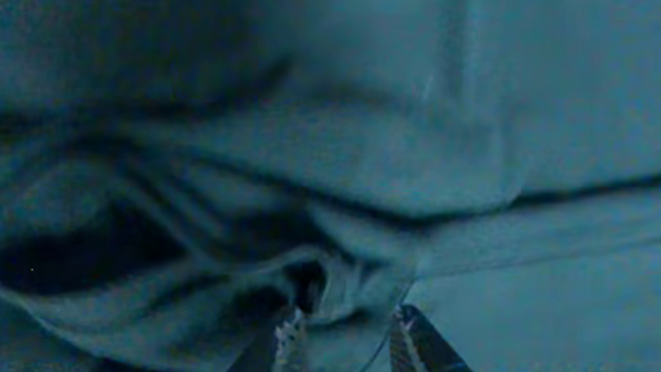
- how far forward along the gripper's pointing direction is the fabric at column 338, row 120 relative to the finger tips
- around 133 mm
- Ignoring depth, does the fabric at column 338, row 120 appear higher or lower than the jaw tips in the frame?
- higher
